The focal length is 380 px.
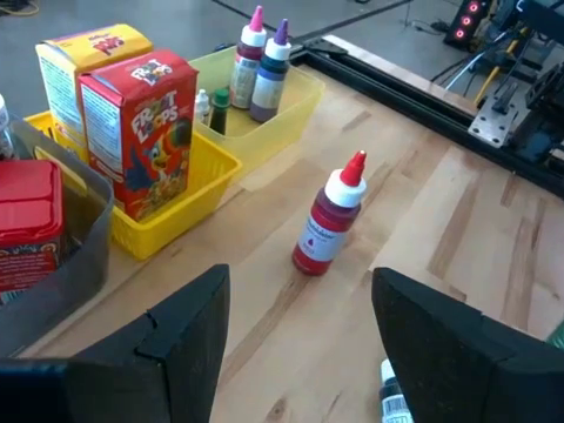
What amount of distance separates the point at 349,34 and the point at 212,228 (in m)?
3.411

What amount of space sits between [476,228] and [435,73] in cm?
310.1

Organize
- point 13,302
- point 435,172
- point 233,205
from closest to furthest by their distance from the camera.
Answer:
point 13,302 → point 233,205 → point 435,172

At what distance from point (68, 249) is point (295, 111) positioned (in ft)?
0.841

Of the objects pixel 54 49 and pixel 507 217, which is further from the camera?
pixel 507 217

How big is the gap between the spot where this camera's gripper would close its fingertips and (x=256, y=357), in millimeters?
178

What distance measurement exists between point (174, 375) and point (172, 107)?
0.811 ft

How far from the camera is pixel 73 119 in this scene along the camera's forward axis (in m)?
0.273

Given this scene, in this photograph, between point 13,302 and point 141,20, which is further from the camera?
point 141,20

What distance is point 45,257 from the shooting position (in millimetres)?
205

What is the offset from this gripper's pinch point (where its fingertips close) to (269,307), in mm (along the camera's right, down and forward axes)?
(-16, 55, 187)

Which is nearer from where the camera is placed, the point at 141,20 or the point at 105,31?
the point at 105,31

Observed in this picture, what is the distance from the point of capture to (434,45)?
3.635 m

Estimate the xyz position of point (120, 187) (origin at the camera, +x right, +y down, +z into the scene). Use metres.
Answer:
(-0.121, -0.018, 0.280)

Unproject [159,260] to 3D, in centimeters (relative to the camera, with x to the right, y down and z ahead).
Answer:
(-9.9, 3.9, 30.1)

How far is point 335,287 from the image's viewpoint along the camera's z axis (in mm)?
327

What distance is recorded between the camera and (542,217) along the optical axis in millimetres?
481

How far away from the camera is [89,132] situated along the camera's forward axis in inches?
10.38

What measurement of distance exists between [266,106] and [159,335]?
0.420 m

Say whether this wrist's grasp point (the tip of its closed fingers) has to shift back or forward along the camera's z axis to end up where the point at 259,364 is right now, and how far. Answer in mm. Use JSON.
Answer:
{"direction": "forward", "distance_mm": 153}

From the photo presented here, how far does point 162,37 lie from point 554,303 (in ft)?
8.749

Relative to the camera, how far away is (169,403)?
0.059m

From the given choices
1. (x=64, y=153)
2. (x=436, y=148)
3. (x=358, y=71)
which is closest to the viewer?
(x=64, y=153)

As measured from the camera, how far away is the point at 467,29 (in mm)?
3562

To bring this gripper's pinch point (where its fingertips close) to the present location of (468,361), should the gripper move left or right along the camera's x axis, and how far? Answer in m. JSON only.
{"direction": "right", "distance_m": 0.026}

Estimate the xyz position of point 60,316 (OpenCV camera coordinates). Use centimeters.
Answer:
(-14.6, 6.9, 24.3)

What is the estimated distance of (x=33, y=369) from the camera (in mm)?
34
